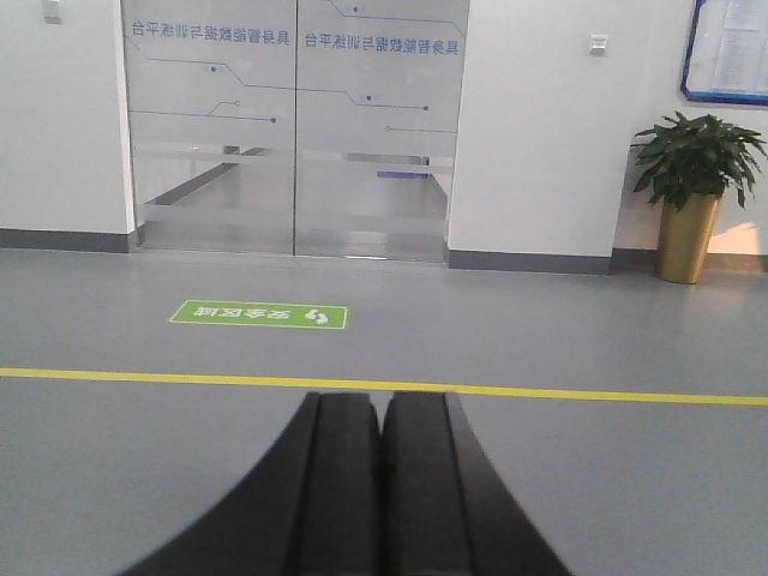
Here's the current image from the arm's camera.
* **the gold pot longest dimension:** 51 cm.
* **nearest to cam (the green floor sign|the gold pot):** The green floor sign.
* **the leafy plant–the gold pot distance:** 48 cm.
